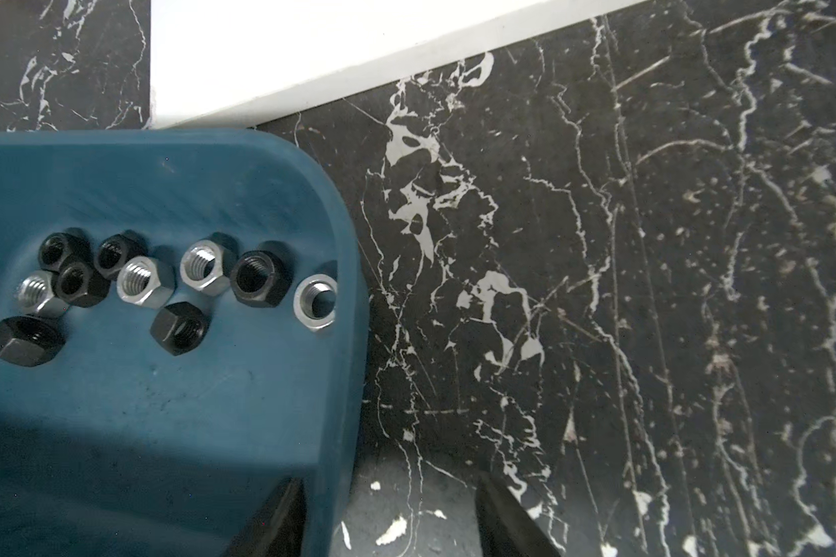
Input: Does a 1cm opening suffice to grasp the gripped nut at pixel (260, 277) across its width?
Output: No.
Input: What is the Euclidean distance between the silver nut at pixel (146, 277) and the black nut at pixel (180, 325) (cm)? A rough figure will do.
Output: 4cm.
